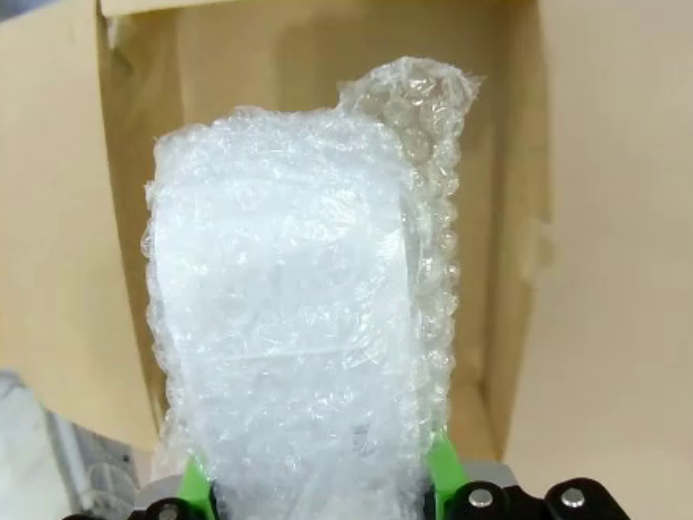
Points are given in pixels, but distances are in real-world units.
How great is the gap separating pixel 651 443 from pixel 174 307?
378 millimetres

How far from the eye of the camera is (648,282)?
0.319 metres

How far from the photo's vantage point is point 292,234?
9.7 cm

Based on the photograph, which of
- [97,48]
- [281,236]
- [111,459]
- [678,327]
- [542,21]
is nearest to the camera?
[281,236]

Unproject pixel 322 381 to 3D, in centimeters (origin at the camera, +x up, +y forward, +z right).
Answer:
(-2.3, 10.5, -0.4)

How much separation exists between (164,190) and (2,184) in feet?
0.832

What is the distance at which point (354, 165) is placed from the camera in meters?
0.100

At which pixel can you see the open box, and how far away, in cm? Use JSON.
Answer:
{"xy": [27, 199], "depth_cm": 27.6}

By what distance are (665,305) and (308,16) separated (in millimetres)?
273

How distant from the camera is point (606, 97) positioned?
0.942 ft

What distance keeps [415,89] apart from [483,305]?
221 millimetres

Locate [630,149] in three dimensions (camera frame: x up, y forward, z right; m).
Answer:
(0.063, 0.294, 0.161)

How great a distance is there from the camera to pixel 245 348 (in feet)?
0.337

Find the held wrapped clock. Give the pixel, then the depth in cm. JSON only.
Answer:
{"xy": [280, 357], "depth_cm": 10.3}

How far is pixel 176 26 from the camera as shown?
0.294m

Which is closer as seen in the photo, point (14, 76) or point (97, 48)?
point (97, 48)

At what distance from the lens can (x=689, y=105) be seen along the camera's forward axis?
0.919 feet

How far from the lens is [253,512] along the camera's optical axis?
4.61 inches

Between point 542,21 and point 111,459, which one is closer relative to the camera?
point 542,21
